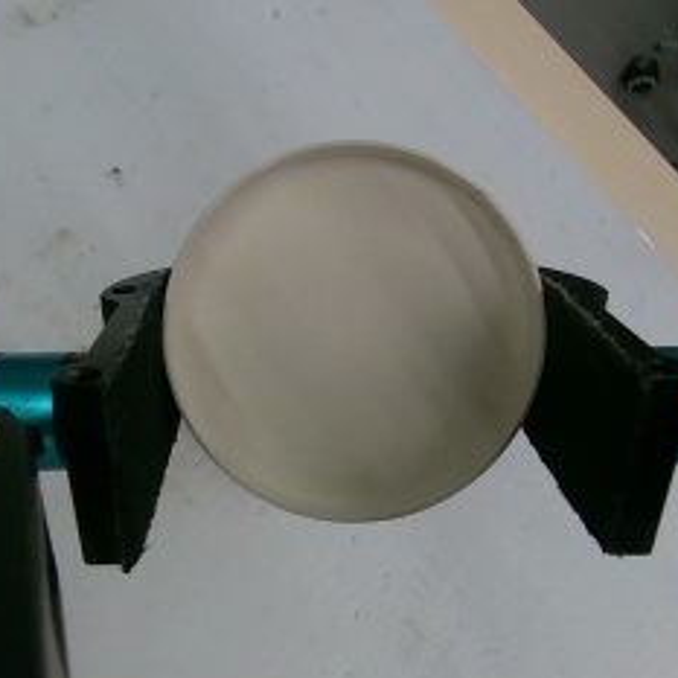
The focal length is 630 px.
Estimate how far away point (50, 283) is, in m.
0.374
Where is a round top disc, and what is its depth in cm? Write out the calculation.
Pixel: (353, 312)
Endpoints: (164, 331), (542, 331)
Size in the image = 542 - 164 = 378 px
Actual size ~ 5.8 cm
Depth = focal length * actual size / size in the image = 630 * 5.8 / 378 = 9.7 cm
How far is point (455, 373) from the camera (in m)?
0.099
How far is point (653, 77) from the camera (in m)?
1.162
